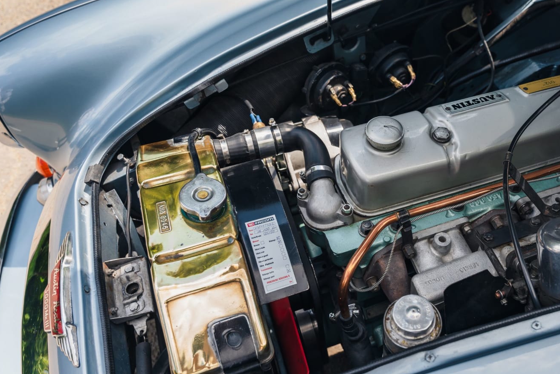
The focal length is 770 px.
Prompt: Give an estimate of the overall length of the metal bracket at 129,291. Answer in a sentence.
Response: Taking its longest dimension, the metal bracket at 129,291 measures about 0.4 feet.

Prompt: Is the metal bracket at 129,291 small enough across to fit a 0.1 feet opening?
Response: nope

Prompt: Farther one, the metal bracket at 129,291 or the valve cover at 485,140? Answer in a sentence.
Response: Between the valve cover at 485,140 and the metal bracket at 129,291, the one that lies farther from the camera is the valve cover.

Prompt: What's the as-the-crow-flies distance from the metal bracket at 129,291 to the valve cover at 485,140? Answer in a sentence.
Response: The 3D distance between the metal bracket at 129,291 and the valve cover at 485,140 comes to 2.3 feet.

